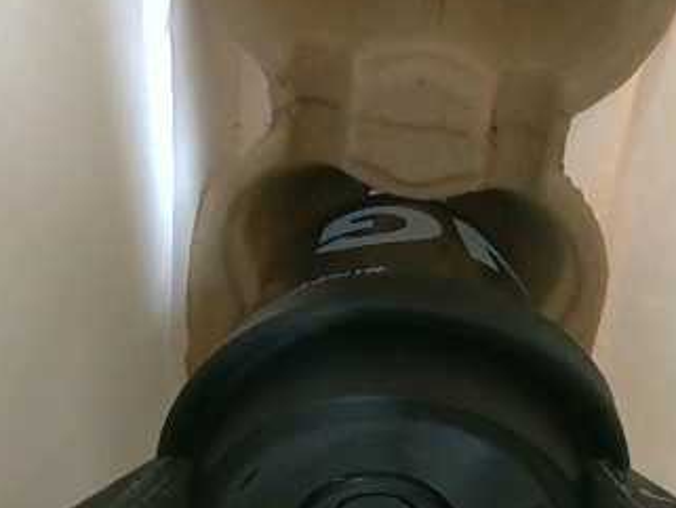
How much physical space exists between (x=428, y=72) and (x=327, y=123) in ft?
0.079

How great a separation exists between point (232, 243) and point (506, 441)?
0.298 feet

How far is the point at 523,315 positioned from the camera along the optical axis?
0.447 feet

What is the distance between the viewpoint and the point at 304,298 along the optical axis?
140 millimetres

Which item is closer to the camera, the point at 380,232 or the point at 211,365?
the point at 211,365

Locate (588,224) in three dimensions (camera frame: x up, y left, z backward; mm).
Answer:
(6, -54, -177)

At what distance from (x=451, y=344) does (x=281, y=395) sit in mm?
29

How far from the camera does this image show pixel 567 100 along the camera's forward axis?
0.169 metres

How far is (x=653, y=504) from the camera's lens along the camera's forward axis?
0.110m

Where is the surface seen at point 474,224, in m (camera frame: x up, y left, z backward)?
(0.006, -0.030, -0.179)

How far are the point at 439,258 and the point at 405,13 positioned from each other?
0.049 meters

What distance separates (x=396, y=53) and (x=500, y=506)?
0.089m

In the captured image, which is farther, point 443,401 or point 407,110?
point 407,110

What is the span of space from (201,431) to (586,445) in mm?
65

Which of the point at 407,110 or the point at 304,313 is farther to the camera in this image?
the point at 407,110

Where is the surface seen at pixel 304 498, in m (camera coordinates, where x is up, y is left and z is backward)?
(-0.040, 0.005, -0.133)

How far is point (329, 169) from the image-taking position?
7.29 inches

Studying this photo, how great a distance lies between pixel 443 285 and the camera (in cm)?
13.8

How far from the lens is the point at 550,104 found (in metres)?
0.169

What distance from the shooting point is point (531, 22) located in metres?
0.167

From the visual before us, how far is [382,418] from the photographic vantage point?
12.3cm
